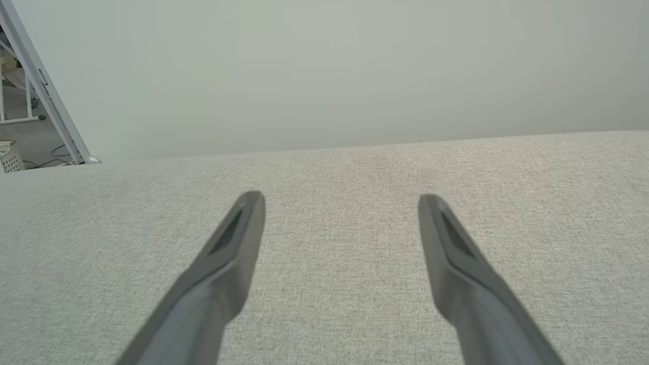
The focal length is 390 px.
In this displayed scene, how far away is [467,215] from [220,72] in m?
0.537

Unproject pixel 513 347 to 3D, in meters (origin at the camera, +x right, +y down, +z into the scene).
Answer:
(0.032, 0.028, 0.065)

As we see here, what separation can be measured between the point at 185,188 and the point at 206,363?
39.1 cm

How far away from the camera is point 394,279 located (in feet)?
0.906

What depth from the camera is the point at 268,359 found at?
0.785ft

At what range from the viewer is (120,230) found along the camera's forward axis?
38.0cm

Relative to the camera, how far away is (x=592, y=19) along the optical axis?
0.510m

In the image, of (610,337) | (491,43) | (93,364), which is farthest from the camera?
(491,43)

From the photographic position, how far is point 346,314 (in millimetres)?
257

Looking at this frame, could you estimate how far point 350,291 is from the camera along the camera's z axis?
0.273 m

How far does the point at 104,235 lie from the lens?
37.7 cm

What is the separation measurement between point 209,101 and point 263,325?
57.3 centimetres

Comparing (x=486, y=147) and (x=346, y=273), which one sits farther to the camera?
(x=486, y=147)

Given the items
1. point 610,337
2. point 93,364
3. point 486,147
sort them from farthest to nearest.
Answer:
point 486,147 → point 93,364 → point 610,337

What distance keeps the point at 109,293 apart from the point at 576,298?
335 mm

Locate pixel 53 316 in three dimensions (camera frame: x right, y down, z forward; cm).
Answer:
(-20.8, 10.3, 29.6)

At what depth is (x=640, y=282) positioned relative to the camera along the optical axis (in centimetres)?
24.5

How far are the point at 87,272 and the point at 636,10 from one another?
0.710 m

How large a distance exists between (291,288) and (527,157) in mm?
282

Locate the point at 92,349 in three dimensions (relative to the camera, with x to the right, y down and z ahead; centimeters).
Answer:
(-15.8, 11.4, 26.5)

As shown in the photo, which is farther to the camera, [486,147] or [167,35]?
[167,35]

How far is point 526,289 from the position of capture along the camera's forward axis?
25.4 centimetres

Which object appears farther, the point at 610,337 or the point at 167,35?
the point at 167,35
